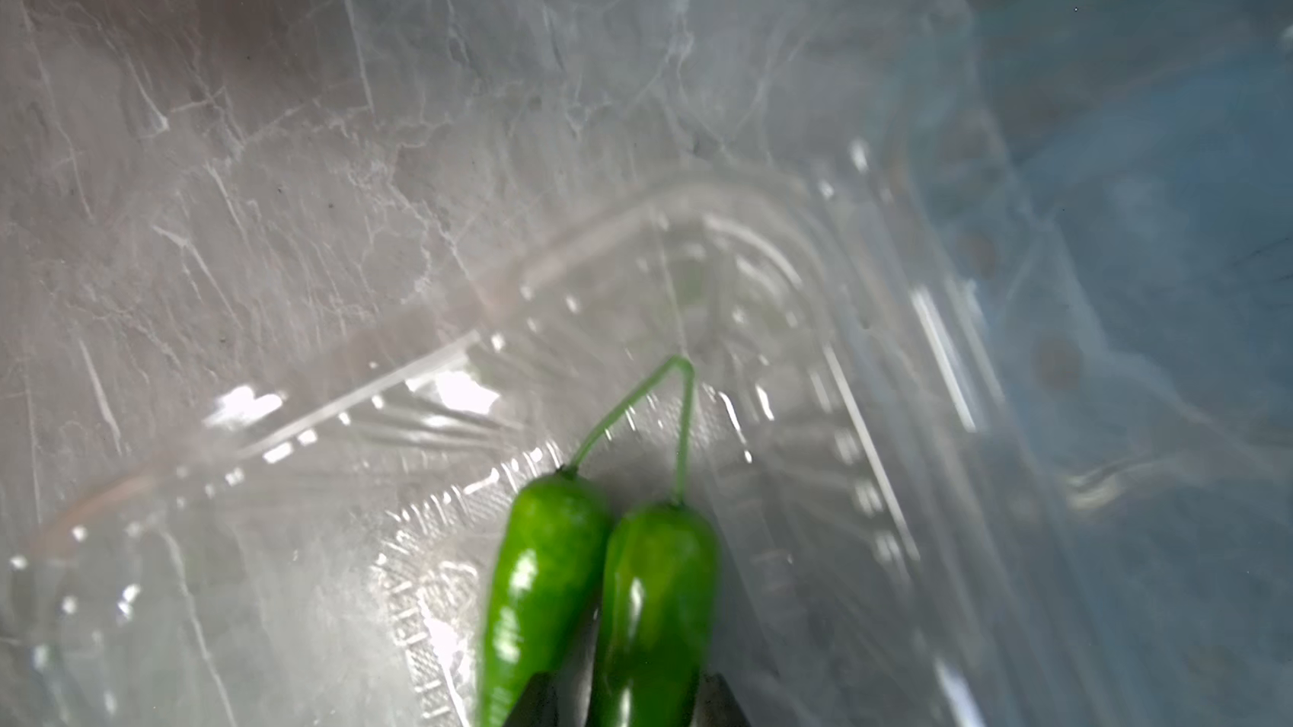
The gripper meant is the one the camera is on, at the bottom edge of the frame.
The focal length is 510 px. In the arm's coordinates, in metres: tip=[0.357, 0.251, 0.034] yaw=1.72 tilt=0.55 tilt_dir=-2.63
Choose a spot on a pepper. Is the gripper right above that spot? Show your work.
Pepper: pixel (662, 558)
Where the gripper would land: (627, 702)
Error right in the picture ≈ 0.007 m
Error up in the picture ≈ 0.024 m
Picture right, in the arm's axes = (cos(yaw), sin(yaw)) = (cos(1.72), sin(1.72)) = (-0.149, 0.989)
Picture up, in the arm's axes = (-sin(yaw), cos(yaw)) = (-0.989, -0.149)
Move = error right * picture right + error up * picture up = 0.007 * (-0.149, 0.989) + 0.024 * (-0.989, -0.149) = (-0.025, 0.003) m
New position = tip + move = (0.357, 0.251) + (-0.025, 0.003) = (0.332, 0.254) m
Distance to move = sqrt((-0.025)^2 + 0.003^2) = 0.025 m
Lined up (within 0.02 m)? 0.025 >= 0.02, so no
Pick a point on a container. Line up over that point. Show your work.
Container: pixel (1028, 479)
Where the gripper would land: (627, 702)
Error right in the picture ≈ 0.077 m
Error up in the picture ≈ 0.038 m
Picture right, in the arm's axes = (cos(yaw), sin(yaw)) = (cos(1.72), sin(1.72)) = (-0.149, 0.989)
Picture up, in the arm's axes = (-sin(yaw), cos(yaw)) = (-0.989, -0.149)
Move = error right * picture right + error up * picture up = 0.077 * (-0.149, 0.989) + 0.038 * (-0.989, -0.149) = (-0.049, 0.070) m
New position = tip + move = (0.357, 0.251) + (-0.049, 0.070) = (0.308, 0.321) m
Distance to move = sqrt((-0.049)^2 + 0.070^2) = 0.085 m
Lined up before moving (within 0.02 m)? 0.085 >= 0.02, so no
